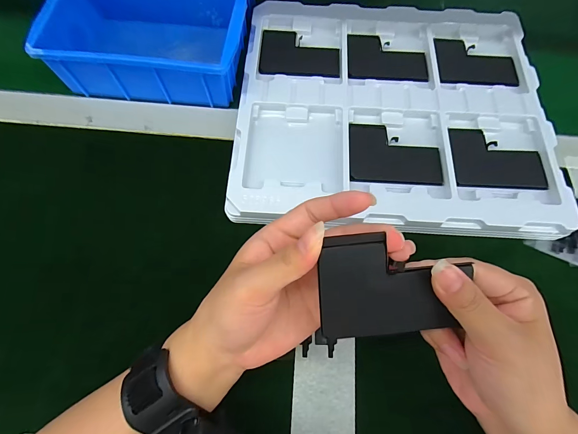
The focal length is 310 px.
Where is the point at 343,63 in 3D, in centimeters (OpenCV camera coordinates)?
(6.2, -17.4, 34.9)

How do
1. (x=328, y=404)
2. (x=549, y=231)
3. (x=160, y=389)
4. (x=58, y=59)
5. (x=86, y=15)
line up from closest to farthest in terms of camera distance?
(x=160, y=389) < (x=328, y=404) < (x=549, y=231) < (x=58, y=59) < (x=86, y=15)

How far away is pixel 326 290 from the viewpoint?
0.585ft

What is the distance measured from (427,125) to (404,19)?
0.154 metres

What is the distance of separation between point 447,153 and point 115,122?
365 mm

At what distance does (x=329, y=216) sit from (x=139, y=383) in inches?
6.20

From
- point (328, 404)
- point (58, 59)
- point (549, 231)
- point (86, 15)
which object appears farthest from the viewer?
point (86, 15)

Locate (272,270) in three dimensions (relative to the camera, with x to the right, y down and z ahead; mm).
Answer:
(-9, 30, 173)

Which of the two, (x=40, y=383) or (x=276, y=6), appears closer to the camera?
(x=40, y=383)

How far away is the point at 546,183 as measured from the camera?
0.300 m

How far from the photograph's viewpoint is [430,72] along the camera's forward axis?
34.7cm

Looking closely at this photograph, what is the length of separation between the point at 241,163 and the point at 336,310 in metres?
0.175

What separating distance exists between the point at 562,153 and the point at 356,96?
0.235 meters

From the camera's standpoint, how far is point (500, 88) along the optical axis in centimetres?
33.7

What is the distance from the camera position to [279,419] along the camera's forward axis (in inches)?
9.71

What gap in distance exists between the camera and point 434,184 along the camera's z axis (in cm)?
30.1

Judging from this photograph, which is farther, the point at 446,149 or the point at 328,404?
the point at 446,149

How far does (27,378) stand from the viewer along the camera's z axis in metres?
0.260

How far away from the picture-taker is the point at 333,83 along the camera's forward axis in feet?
1.113

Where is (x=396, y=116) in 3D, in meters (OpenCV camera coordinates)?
(0.114, -0.107, 0.326)

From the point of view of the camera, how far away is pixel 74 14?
360 millimetres

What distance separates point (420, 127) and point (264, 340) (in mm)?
264
